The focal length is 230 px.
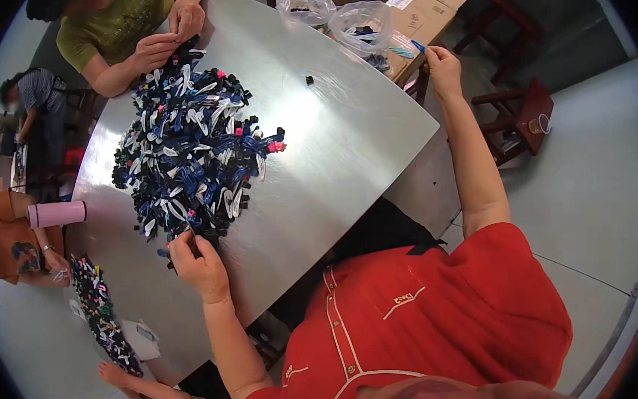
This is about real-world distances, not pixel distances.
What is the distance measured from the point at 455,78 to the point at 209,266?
51.3 centimetres

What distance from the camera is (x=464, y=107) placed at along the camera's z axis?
30.9 centimetres

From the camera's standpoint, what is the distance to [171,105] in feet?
1.06

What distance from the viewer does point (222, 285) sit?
12.87 inches

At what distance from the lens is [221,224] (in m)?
0.35

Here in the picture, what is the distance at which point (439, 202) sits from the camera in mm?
1068

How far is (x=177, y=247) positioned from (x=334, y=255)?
334mm

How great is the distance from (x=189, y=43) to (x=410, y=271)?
0.58 metres

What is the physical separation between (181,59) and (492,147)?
4.008 feet

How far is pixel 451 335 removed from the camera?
15.4 centimetres

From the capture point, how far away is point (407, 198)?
1040 mm

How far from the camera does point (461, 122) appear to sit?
31.1cm

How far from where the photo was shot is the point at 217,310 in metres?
0.32

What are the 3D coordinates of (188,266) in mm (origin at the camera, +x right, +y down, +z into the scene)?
(-199, 102, 299)

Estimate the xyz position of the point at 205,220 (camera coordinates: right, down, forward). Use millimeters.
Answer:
(-187, 34, 346)

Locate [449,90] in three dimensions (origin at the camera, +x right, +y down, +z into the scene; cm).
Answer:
(22.2, -18.6, 31.3)
